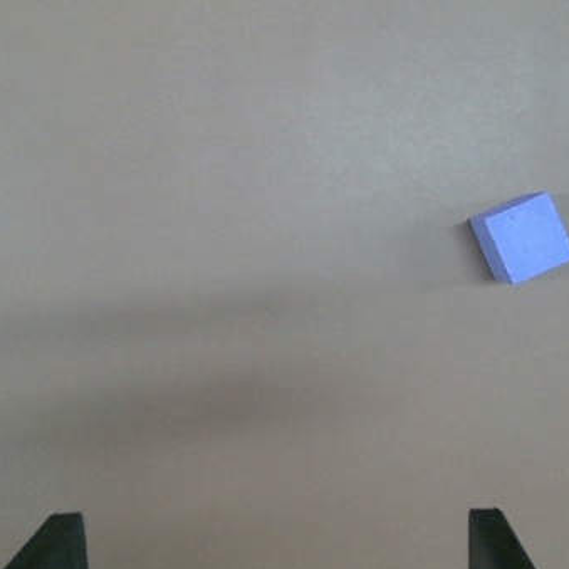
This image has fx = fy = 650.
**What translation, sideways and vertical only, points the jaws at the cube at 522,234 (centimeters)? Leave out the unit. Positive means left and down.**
-18.0, -5.6

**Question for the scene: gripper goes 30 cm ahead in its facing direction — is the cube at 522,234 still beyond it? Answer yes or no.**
yes

